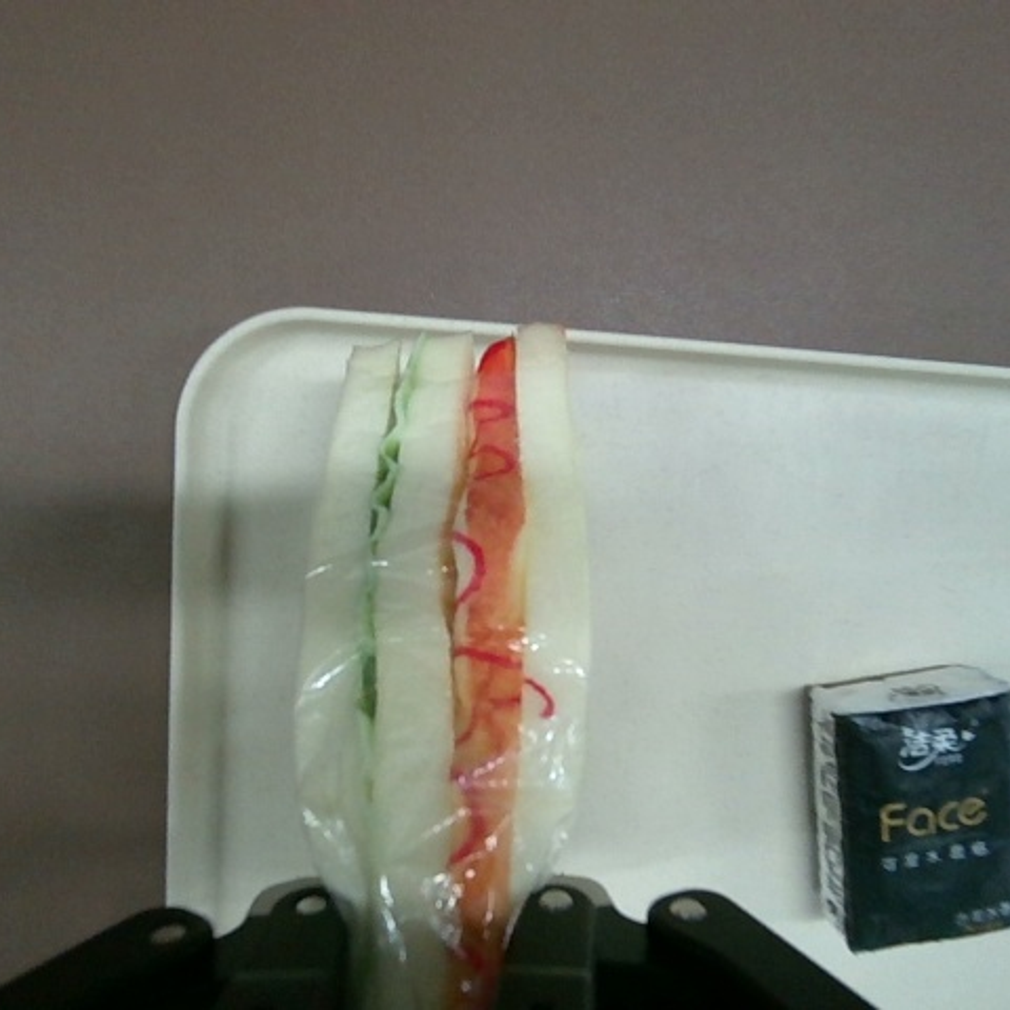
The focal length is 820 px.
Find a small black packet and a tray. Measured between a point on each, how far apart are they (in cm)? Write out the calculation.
Small black packet: at (914, 748), depth: about 23.1 cm
Tray: at (813, 516), depth: about 24.9 cm
Difference in the image plane: about 7.0 cm
Depth difference = 24.9 - 23.1 = 1.8 cm
Straight-line distance = sqrt(difference in the image plane^2 + depth difference^2) = sqrt(7.0^2 + 1.8^2) = 7.2 cm
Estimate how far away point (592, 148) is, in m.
0.23
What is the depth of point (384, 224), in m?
0.23
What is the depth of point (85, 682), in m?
0.23
